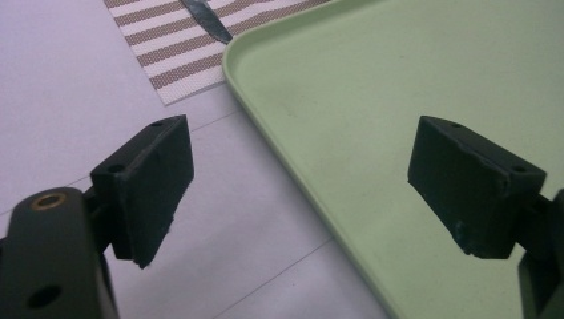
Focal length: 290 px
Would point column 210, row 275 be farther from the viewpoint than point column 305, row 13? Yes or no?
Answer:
No
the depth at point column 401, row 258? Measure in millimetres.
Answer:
About 140 mm
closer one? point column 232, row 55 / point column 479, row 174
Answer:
Point column 479, row 174
